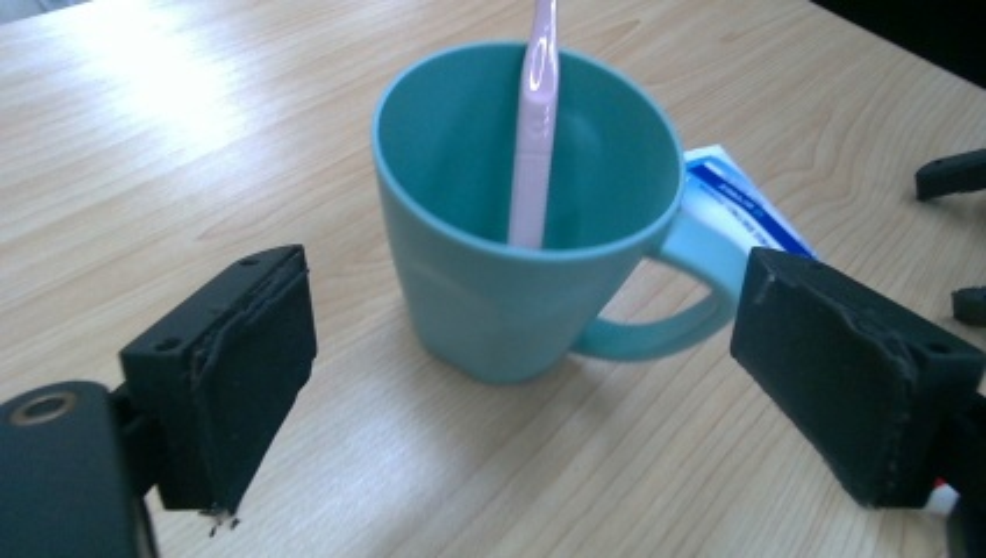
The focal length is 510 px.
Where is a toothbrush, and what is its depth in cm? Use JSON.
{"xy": [538, 75], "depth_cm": 15.7}
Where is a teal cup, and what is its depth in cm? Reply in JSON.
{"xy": [508, 301], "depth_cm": 13.7}
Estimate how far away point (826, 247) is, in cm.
26.6
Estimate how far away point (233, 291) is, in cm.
7.9
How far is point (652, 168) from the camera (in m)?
0.159
